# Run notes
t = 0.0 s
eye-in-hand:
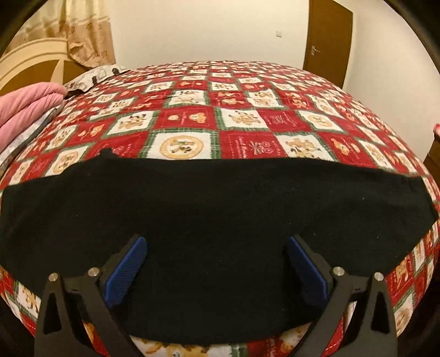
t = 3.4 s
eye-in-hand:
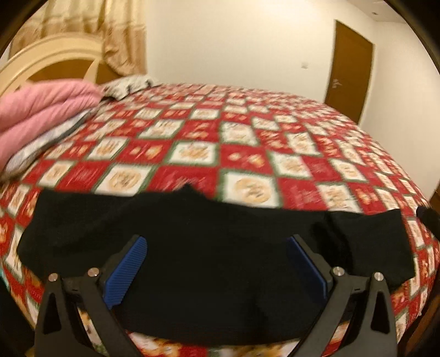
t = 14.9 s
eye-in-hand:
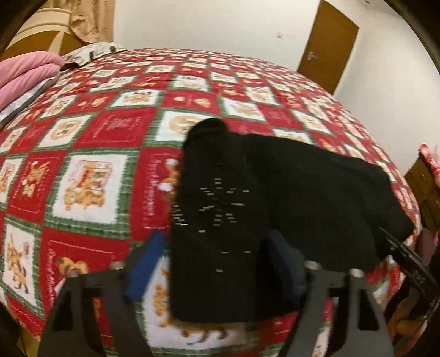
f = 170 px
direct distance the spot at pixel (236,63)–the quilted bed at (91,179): 33.9 inches
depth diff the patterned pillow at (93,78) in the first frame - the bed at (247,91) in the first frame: 9.4 inches
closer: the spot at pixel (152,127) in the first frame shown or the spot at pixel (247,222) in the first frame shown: the spot at pixel (247,222) in the first frame shown
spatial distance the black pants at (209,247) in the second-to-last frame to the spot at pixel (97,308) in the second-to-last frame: 5.1 inches
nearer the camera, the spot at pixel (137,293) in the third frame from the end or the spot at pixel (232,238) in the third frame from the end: the spot at pixel (137,293) in the third frame from the end
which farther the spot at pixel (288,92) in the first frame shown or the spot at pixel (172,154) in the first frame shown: the spot at pixel (288,92) in the first frame shown
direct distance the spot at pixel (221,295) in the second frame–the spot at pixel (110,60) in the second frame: 60.4 inches
